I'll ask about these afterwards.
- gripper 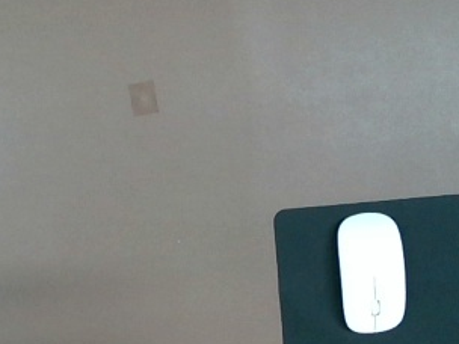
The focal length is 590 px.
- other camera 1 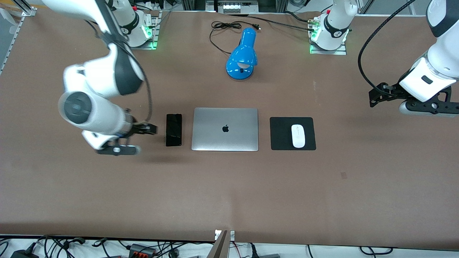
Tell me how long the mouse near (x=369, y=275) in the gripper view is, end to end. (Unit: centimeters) Maybe 11.3 cm.
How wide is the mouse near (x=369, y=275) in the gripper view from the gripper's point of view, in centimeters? Close to 5.8 cm.
